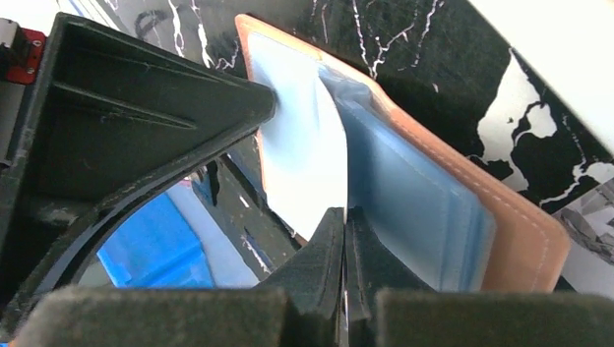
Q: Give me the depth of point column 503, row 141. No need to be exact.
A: 10 cm.
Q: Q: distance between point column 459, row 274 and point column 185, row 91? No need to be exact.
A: 12 cm.
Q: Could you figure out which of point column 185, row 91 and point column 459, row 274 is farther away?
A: Point column 185, row 91.
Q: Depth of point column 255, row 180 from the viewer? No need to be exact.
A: 29 cm.
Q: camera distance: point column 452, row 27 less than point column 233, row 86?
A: Yes.
